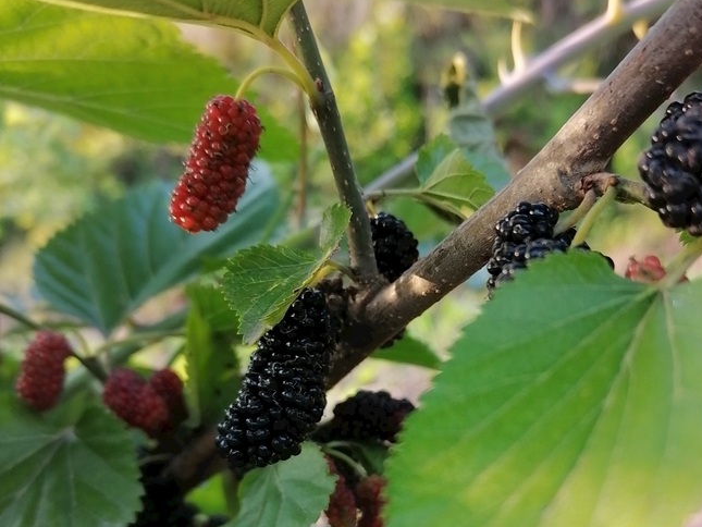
[request] From this photo, how wide is the red unripe mulberry at (217, 164)? Round it.
[reply] 1 cm
[request] Measure longest side of the ripe black mulberry at (280, 388). Round it.
[reply] 3 cm
[request] Next, the distance between the large green leaf at (577, 439) and the ripe black mulberry at (280, 388). Round it.
[reply] 5 cm
[request] how long is the red unripe mulberry at (217, 164) actually, not in the image
Round it.
[reply] 2 cm
